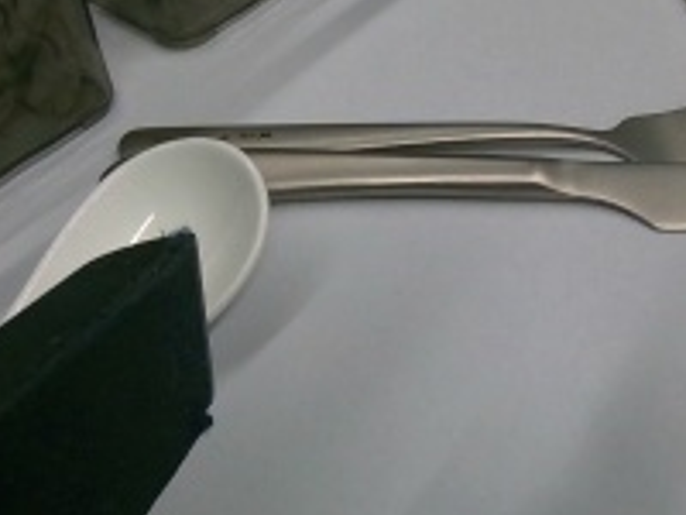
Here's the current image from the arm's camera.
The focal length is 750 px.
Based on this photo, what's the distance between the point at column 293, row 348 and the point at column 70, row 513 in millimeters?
about 98 mm
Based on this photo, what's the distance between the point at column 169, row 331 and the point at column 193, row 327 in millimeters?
about 5 mm
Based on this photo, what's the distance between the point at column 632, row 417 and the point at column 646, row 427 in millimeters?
about 4 mm
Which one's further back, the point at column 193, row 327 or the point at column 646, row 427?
the point at column 646, row 427
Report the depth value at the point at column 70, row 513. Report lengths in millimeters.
about 72 mm
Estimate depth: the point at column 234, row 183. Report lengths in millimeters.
about 171 mm
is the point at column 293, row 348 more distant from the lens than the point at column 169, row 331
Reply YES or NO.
YES
